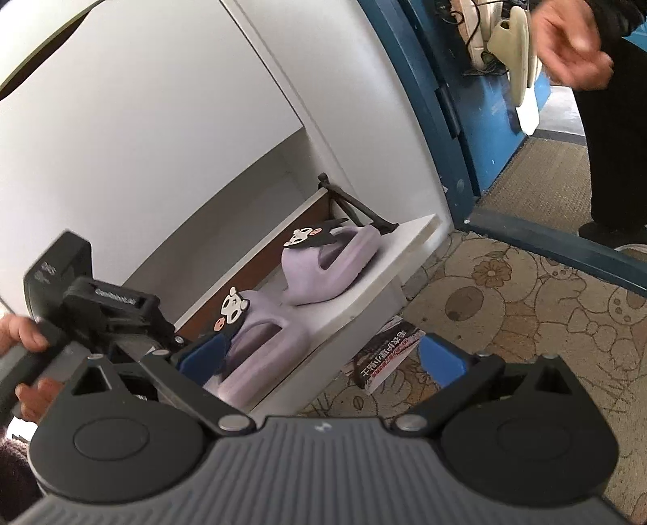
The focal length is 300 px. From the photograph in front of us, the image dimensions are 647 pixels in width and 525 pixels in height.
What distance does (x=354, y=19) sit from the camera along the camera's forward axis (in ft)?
1.269

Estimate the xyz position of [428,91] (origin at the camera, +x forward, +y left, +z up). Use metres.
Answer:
(0.476, -0.201, 0.328)

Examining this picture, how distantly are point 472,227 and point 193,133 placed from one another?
1.818 ft

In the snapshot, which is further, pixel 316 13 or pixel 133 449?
pixel 316 13

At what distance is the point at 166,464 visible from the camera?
40mm

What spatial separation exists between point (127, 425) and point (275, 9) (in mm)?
487

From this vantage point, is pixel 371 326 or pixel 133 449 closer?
pixel 133 449

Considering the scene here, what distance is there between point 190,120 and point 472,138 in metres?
0.584

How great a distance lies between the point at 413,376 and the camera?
445 millimetres

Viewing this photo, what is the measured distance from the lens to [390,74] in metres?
0.462

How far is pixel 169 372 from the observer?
0.245ft

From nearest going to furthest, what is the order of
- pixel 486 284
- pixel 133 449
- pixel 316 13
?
pixel 133 449 → pixel 316 13 → pixel 486 284

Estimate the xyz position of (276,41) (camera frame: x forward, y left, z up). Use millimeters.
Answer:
(342, 64, 319)

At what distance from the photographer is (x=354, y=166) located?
18.86 inches

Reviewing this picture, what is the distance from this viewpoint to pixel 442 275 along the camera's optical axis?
557mm

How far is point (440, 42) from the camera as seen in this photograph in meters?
0.462

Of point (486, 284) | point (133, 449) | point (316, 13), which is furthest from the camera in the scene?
point (486, 284)

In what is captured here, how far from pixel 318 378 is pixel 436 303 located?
24.9 centimetres

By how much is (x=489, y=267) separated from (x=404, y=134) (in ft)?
0.973

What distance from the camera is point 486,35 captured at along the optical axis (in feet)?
1.366

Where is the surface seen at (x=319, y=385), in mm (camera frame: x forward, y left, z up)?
(503, 4, -210)

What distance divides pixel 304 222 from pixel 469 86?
0.517m
